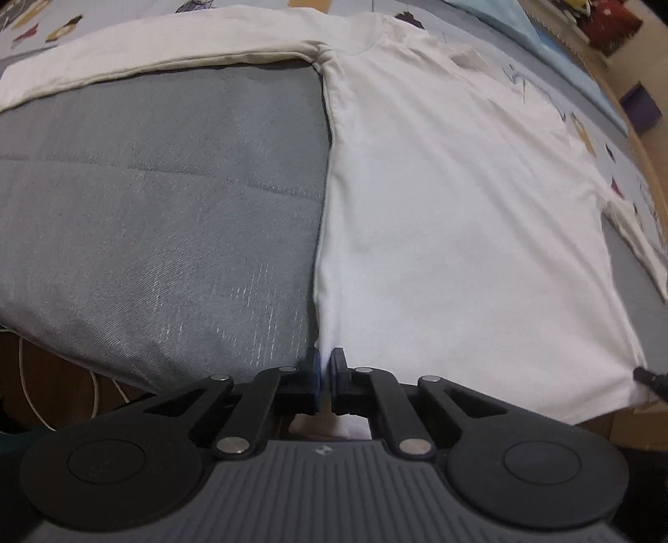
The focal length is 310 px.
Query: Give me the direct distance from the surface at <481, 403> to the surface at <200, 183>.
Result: 22.1 cm
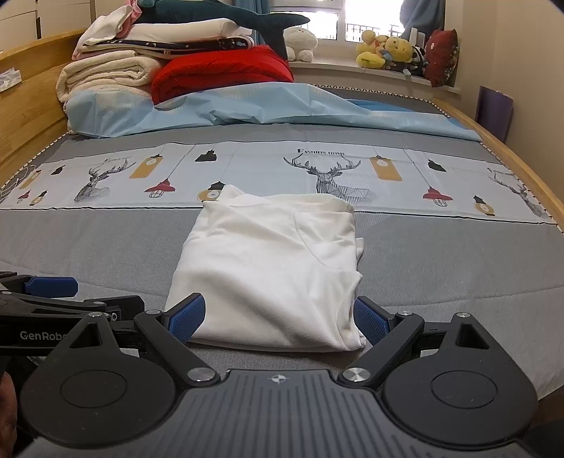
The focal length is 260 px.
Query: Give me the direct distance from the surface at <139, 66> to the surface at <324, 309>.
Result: 115.2 cm
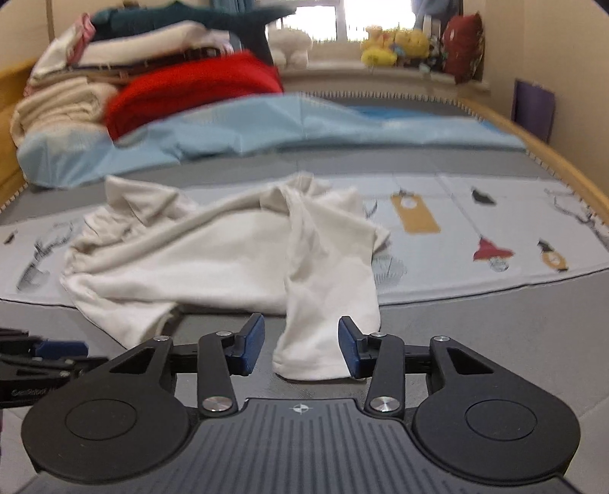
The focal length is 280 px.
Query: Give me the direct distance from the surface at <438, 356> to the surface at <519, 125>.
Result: 128.7 cm
